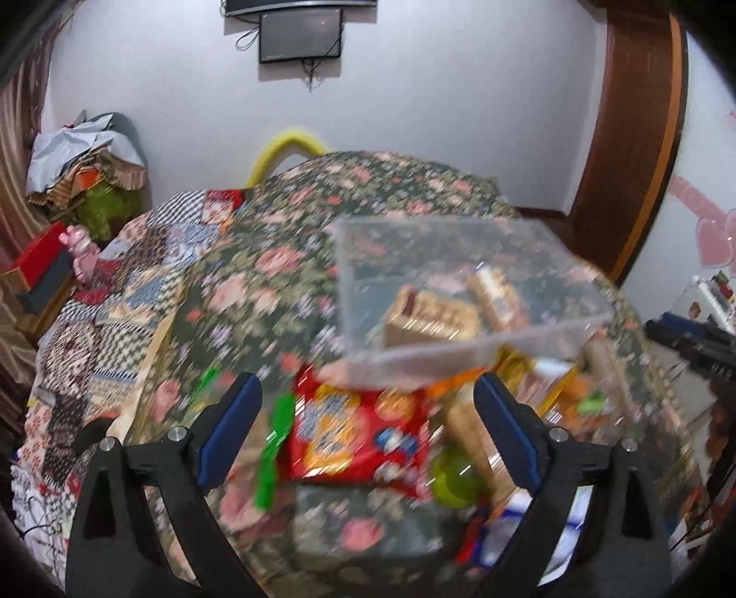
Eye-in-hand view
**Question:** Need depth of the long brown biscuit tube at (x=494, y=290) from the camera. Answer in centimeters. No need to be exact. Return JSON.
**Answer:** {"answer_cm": 28}

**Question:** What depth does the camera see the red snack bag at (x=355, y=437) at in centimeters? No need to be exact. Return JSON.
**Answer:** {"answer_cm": 17}

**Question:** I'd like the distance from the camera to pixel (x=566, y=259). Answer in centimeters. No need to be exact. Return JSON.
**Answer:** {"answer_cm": 26}

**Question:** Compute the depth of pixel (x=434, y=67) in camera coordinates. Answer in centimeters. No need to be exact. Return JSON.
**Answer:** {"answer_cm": 112}

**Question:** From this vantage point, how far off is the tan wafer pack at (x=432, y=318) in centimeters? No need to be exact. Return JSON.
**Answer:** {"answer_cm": 21}

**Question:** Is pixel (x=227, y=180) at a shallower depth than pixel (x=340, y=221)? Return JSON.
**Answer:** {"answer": false}

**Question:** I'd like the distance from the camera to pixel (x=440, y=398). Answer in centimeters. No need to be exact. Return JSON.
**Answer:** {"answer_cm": 18}

